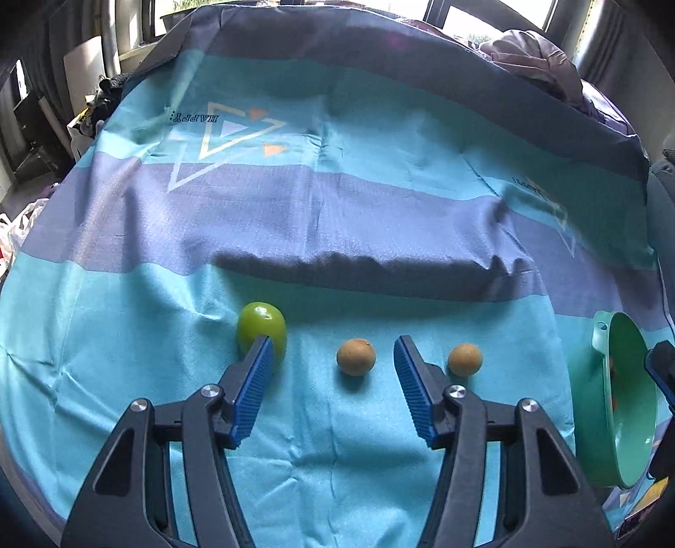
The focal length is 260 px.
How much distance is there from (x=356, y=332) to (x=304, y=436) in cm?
8.3

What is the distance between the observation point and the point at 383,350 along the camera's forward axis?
0.18 m

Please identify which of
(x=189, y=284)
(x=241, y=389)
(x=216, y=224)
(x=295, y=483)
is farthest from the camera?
(x=216, y=224)

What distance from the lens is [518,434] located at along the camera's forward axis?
54 millimetres

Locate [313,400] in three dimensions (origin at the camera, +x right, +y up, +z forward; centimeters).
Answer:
(-1.6, -8.1, 15.4)

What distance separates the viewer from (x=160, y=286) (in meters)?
0.15

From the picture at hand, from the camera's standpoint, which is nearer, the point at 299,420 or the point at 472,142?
the point at 299,420

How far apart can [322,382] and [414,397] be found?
90mm

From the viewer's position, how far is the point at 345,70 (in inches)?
12.85

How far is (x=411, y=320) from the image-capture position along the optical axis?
0.20 metres

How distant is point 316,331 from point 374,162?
0.23 metres

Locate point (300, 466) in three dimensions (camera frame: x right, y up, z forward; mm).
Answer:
(-24, -120, 129)

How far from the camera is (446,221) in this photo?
262 millimetres

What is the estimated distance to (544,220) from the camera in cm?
32.4

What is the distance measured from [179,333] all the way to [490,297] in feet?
0.80

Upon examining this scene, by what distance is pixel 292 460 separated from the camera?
0.429 ft

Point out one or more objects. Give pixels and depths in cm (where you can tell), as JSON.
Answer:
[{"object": "green bowl", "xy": [624, 421]}, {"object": "small brown round fruit", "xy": [355, 356], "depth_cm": 15.8}, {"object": "green fruit", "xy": [262, 326], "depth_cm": 14.8}]

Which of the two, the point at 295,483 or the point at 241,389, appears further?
the point at 295,483
